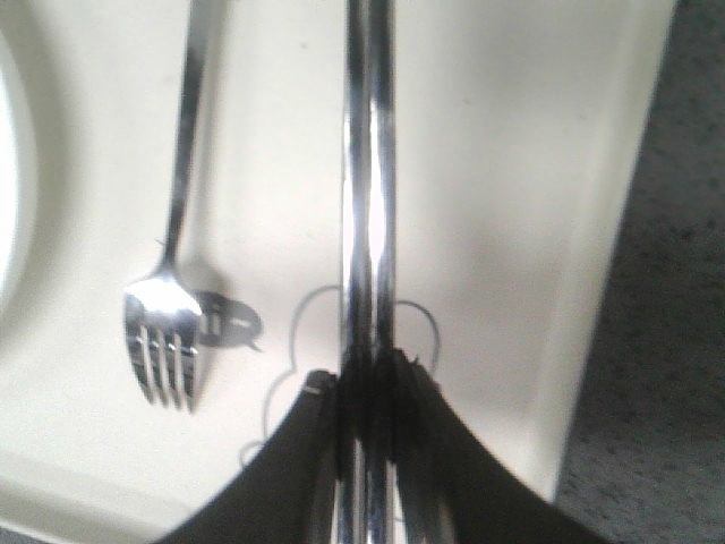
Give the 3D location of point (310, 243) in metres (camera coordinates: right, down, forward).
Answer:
(-0.015, -0.005, 0.179)

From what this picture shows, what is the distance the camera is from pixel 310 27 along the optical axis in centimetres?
17.1

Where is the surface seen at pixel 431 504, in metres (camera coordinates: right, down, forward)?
(0.009, 0.032, 0.073)

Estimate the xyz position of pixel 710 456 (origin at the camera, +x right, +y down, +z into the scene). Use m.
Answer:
(0.107, 0.060, 0.170)

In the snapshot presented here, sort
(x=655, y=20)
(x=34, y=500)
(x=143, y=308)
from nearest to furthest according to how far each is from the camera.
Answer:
(x=655, y=20), (x=143, y=308), (x=34, y=500)

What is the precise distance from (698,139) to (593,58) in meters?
0.038

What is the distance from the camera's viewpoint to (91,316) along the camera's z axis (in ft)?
0.633

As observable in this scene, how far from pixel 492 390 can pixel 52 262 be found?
15.2 cm

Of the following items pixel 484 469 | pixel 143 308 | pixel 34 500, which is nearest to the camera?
pixel 484 469

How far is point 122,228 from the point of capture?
0.187m

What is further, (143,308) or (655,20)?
(143,308)

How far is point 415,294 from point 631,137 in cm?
7.7

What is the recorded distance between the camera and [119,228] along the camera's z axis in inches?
7.35

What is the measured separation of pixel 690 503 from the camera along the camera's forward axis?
173 millimetres

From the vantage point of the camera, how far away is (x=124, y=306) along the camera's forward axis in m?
0.179

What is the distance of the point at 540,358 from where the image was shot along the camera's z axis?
0.172 m

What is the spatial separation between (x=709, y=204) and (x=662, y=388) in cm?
5.6

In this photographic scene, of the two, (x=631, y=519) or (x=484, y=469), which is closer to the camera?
(x=484, y=469)

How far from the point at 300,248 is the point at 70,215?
0.258 feet

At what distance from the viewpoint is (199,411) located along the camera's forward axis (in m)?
0.192

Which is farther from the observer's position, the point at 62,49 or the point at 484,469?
the point at 62,49

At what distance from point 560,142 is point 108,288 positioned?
153 millimetres

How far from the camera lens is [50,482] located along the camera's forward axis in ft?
0.669
